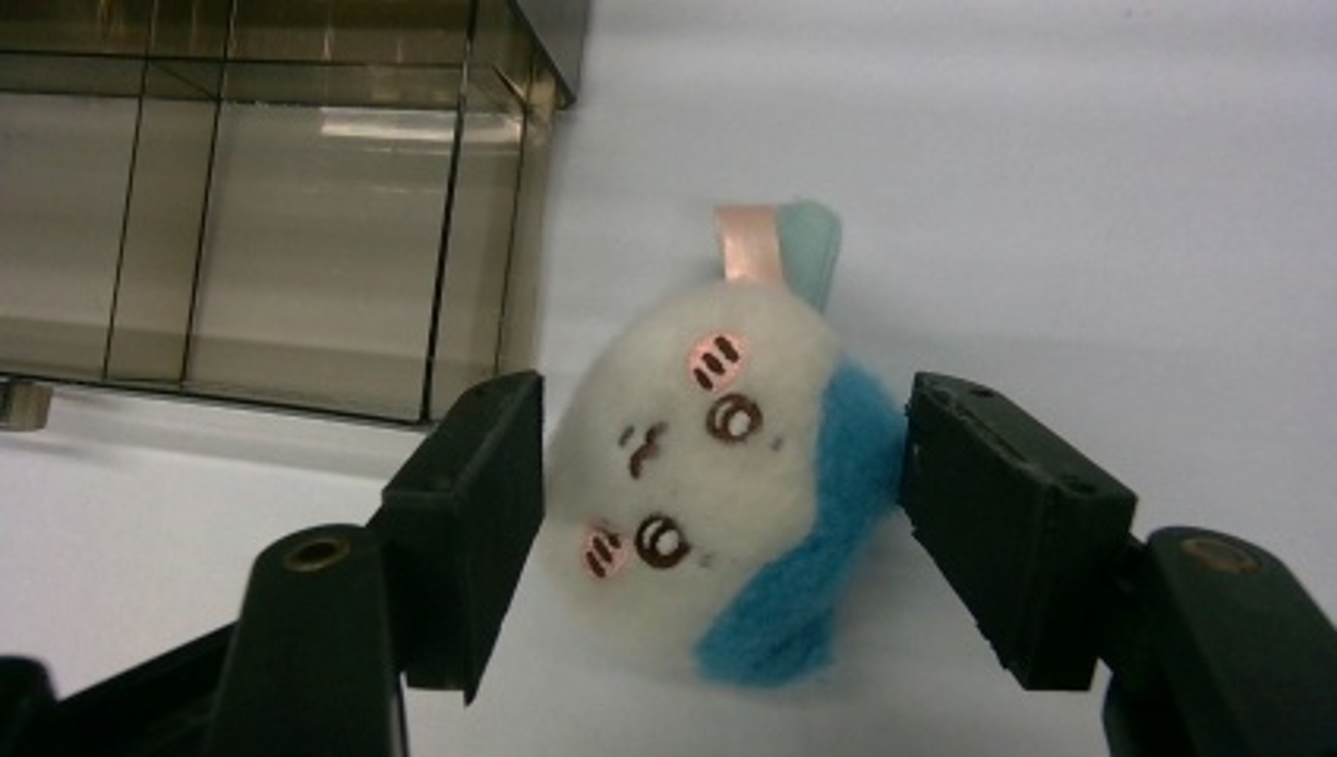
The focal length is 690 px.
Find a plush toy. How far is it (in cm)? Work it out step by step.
Position in the image: (729, 433)
Endpoints: (589, 375), (892, 499)
Size in pixels = √((892 - 589)² + (499 - 375)²) = 327 px
True size ≈ 4.3 cm
Depth = focal length · true size / size in pixels = 690 · 4.3 / 327 = 9.1 cm
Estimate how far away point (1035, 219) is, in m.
0.13
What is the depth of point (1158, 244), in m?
0.12
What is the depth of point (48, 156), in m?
0.16
